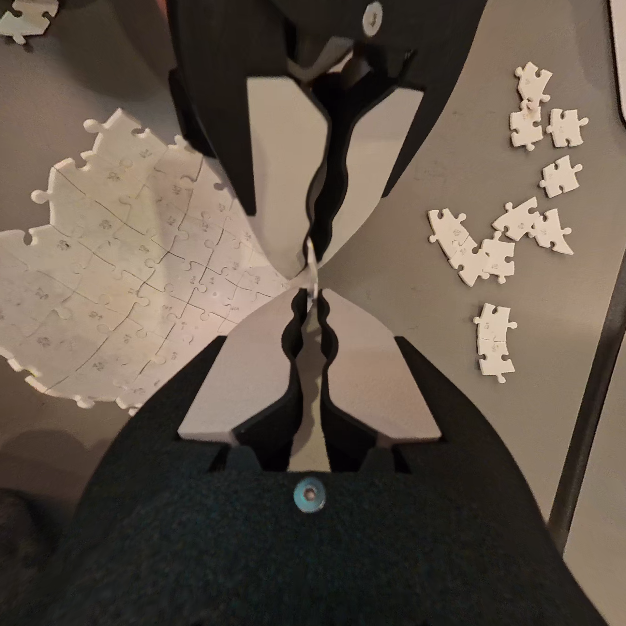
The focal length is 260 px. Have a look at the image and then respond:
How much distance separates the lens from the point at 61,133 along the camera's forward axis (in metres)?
0.175

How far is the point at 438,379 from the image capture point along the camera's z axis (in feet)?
0.257

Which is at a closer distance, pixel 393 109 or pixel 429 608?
pixel 429 608

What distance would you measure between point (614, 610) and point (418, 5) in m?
0.464

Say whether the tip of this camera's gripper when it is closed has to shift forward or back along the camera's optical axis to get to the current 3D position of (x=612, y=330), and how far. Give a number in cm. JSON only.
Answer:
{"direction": "forward", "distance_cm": 9.0}

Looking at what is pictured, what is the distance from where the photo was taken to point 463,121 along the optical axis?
0.211m

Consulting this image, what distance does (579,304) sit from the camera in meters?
0.228

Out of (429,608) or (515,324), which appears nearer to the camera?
(429,608)

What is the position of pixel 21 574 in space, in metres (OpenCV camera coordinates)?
(-0.187, 0.168, 0.169)

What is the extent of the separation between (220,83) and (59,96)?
0.199 m

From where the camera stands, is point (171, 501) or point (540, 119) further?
point (540, 119)

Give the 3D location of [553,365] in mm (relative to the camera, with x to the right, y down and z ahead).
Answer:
(207, 46, 226)

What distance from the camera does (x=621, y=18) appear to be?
0.222m

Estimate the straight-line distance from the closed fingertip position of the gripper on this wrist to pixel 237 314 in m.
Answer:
0.068

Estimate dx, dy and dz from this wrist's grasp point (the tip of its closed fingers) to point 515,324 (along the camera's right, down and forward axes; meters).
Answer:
(0.167, 0.020, 0.073)

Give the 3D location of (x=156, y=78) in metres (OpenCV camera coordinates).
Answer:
(-0.108, -0.162, 0.182)

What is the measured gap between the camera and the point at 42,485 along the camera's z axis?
178mm

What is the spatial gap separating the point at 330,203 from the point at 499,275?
0.176 metres

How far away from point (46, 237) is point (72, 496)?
176 millimetres

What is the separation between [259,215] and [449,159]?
190 millimetres

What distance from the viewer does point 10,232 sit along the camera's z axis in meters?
0.110

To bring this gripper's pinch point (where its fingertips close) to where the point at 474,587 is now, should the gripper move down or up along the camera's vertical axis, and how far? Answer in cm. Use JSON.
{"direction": "down", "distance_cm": 5.1}

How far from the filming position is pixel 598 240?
0.229 m

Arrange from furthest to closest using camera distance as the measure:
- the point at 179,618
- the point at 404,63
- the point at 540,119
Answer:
the point at 540,119
the point at 404,63
the point at 179,618

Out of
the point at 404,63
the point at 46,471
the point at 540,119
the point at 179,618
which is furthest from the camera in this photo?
the point at 540,119

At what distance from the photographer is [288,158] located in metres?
0.088

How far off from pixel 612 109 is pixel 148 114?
0.377 meters
